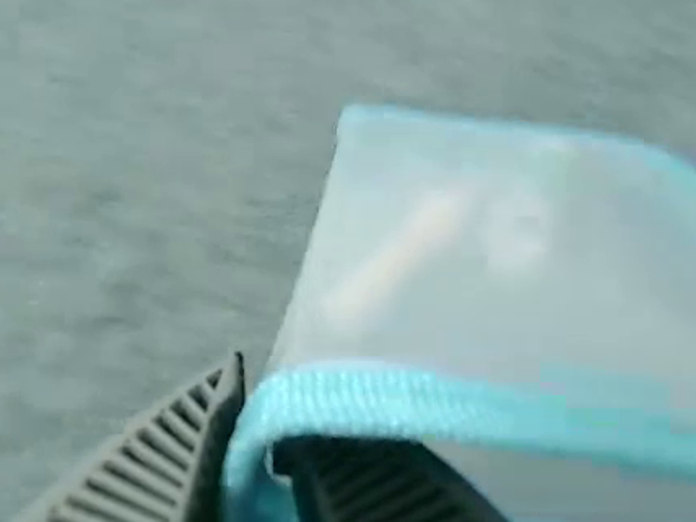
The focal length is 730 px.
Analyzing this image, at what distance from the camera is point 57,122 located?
0.287m

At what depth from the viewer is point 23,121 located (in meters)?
0.289

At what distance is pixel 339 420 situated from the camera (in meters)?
0.099

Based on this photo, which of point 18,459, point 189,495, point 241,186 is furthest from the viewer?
point 241,186

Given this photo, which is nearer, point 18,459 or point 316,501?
point 316,501

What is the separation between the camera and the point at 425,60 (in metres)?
0.302

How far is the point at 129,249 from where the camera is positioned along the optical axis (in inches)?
9.90

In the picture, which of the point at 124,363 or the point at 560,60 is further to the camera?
the point at 560,60

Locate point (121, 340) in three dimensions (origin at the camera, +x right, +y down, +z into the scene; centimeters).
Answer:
(-7.2, 2.5, 23.2)

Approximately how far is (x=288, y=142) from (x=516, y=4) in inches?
4.89

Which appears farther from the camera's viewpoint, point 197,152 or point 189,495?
point 197,152

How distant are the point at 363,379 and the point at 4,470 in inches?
6.03

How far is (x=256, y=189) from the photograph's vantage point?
0.265 metres

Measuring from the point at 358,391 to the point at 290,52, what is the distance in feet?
0.760

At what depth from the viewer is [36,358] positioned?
0.229 meters

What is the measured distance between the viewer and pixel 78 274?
247 mm

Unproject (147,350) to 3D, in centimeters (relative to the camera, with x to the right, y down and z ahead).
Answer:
(-6.3, 2.8, 23.0)

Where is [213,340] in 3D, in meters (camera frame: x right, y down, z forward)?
(-0.042, 0.025, 0.231)

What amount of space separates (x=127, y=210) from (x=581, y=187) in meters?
0.155

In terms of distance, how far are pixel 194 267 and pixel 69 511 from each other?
0.163 m

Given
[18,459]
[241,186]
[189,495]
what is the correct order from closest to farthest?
[189,495], [18,459], [241,186]

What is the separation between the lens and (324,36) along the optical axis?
31.2cm

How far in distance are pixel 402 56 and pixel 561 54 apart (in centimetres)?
6.5
